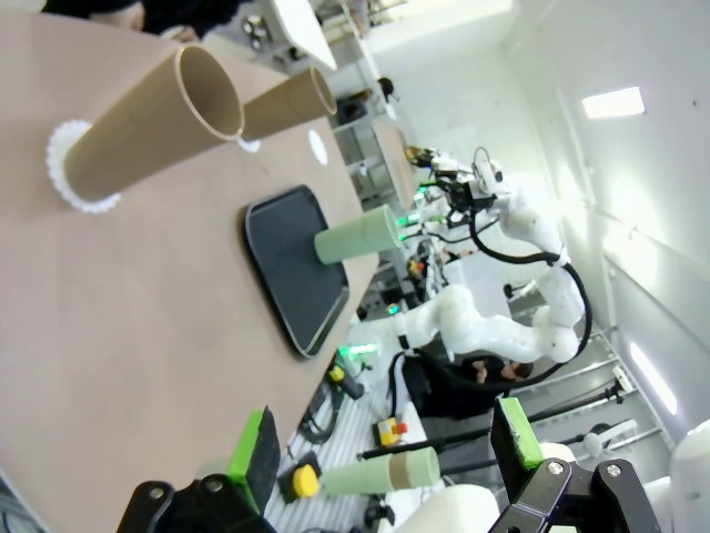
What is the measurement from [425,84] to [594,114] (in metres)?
2.499

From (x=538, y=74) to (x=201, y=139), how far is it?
4715 millimetres

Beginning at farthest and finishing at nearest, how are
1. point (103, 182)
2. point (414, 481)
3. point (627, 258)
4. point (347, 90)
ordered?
1. point (347, 90)
2. point (627, 258)
3. point (414, 481)
4. point (103, 182)

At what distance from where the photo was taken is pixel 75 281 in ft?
0.943

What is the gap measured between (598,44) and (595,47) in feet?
0.201

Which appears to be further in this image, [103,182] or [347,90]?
[347,90]

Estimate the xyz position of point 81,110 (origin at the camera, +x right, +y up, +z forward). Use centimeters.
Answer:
(-27.8, 16.5, 32.4)

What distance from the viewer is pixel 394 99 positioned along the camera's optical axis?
3.394 metres

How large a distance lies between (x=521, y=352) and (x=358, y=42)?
10.139 feet

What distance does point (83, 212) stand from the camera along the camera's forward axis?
31.0 centimetres

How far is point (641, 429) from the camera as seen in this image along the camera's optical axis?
2.597 metres

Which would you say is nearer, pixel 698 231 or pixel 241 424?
pixel 241 424

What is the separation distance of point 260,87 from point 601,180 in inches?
141.77

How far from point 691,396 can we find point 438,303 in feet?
9.212

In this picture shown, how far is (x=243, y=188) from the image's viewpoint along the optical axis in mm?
609

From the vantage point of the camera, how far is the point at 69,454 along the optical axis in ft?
0.755

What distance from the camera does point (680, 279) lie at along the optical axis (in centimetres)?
228.6

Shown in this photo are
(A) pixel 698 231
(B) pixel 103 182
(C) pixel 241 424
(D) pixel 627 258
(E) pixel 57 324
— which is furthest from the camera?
(D) pixel 627 258

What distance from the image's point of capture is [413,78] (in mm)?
4813

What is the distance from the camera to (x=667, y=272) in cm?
245.5

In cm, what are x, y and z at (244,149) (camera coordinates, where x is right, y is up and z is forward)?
(-18.3, 20.6, 64.2)

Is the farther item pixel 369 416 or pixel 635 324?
pixel 635 324

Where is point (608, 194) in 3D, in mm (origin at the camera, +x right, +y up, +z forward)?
(2386, 728, 3234)
